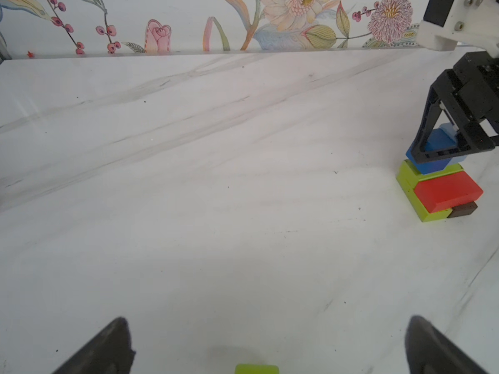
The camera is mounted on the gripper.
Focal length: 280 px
Input: Suppose a robot drags the dark brown block at (463, 211) a little to the left. Relative to the image, is that away from the centre or toward the centre?
Output: toward the centre
Input: Which side should I shove the dark brown block at (463, 211) from, left or right, so it slides out of the frame across the more distant side edge?
Output: right
